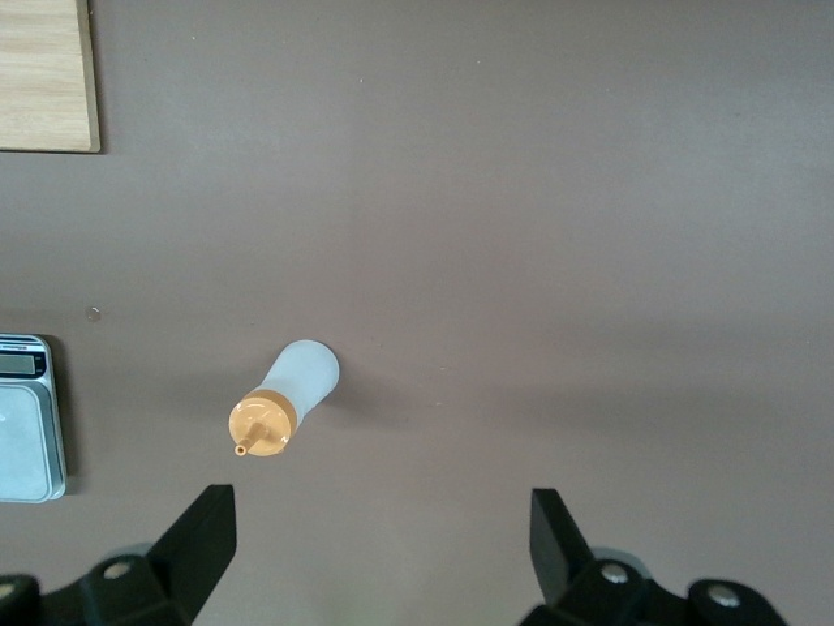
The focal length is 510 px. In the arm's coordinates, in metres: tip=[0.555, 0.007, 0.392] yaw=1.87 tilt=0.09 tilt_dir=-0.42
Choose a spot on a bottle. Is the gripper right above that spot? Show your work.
Bottle: at (302, 374)
Spot straight below the gripper: (426, 304)
Error right in the image ≈ -0.117 m
Error up in the image ≈ -0.054 m
Image right, in the arm's axes = (cos(yaw), sin(yaw)) = (cos(1.87), sin(1.87)) = (-0.295, 0.956)
Image up, in the arm's axes = (-sin(yaw), cos(yaw)) = (-0.956, -0.295)
Move = error right × image right + error up × image up = -0.117 × (-0.295, 0.956) + (-0.054) × (-0.956, -0.295) = (0.086, -0.096) m
Target = tip + move = (0.555, 0.007) + (0.086, -0.096) = (0.641, -0.089) m
Distance to move = √(0.086² + (-0.096)²) = 0.129 m
Lined up (within 0.02 m)? 0.129 ≥ 0.02, so no
